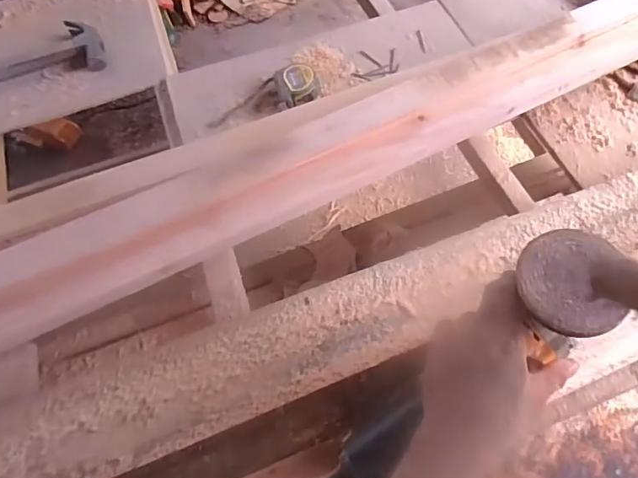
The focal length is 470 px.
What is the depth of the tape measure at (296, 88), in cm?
75.5
